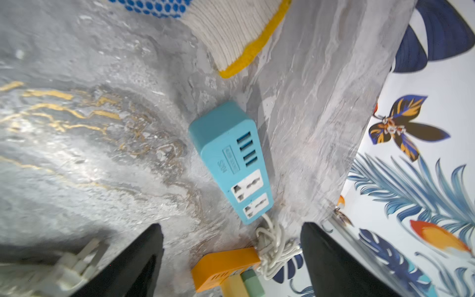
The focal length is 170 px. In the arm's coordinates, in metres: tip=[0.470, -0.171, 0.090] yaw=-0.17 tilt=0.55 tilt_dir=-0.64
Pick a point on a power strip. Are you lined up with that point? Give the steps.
Power strip: at (226, 143)
Going straight down, the gripper lands at: (190, 145)
Offset right in the image ≈ 0.021 m
Offset up in the image ≈ 0.017 m
Image right, in the arm's axes = (cos(yaw), sin(yaw)) = (cos(-0.17), sin(-0.17)) = (0.986, -0.169)
Image up, in the arm's axes = (-sin(yaw), cos(yaw)) = (0.169, 0.986)
Move = offset right × image right + offset up × image up = 0.021 × (0.986, -0.169) + 0.017 × (0.169, 0.986) = (0.024, 0.013) m
Target = tip + move = (0.470, -0.171) + (0.024, 0.013) = (0.494, -0.158) m
Length of the move = √(0.024² + 0.013²) = 0.027 m
Lined up (within 0.02 m)? 0.027 ≥ 0.02, so no
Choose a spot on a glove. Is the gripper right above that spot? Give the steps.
Glove: at (231, 33)
Going straight down, the gripper lands at: (190, 145)
Offset right in the image ≈ 0.039 m
Offset up in the image ≈ 0.080 m
Image right, in the arm's axes = (cos(yaw), sin(yaw)) = (cos(-0.17), sin(-0.17)) = (0.986, -0.169)
Image up, in the arm's axes = (-sin(yaw), cos(yaw)) = (0.169, 0.986)
Move = offset right × image right + offset up × image up = 0.039 × (0.986, -0.169) + 0.080 × (0.169, 0.986) = (0.052, 0.072) m
Target = tip + move = (0.470, -0.171) + (0.052, 0.072) = (0.522, -0.099) m
Length of the move = √(0.052² + 0.072²) = 0.089 m
Lined up (within 0.02 m)? 0.089 ≥ 0.02, so no
